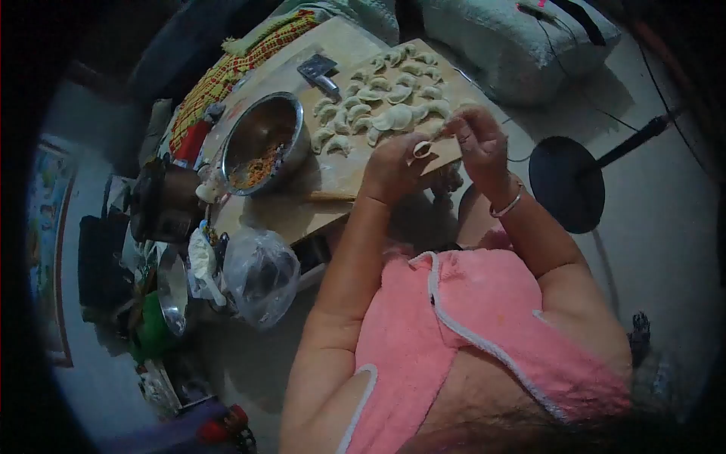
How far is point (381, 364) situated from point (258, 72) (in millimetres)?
1077

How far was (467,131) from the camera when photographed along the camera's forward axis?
0.239 m

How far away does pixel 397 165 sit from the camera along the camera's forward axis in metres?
0.307

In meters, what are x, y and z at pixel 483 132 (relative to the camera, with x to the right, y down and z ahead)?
(0.119, -0.119, 0.235)

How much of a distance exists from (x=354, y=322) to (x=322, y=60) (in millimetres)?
723

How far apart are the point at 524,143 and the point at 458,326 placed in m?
0.987

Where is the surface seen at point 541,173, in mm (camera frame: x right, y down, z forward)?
(667, -253, 782)

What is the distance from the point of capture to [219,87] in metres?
0.842

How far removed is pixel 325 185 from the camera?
47.8 centimetres

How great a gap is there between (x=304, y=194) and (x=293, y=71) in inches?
20.44

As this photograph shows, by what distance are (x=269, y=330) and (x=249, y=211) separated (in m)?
0.306

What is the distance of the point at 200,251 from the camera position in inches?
21.93

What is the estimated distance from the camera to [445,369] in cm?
18.0

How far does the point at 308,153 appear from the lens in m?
0.482

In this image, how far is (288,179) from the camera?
1.592 feet

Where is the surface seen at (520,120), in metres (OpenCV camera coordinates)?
(0.624, -0.509, 0.815)

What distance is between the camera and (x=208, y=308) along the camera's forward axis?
1.797 feet
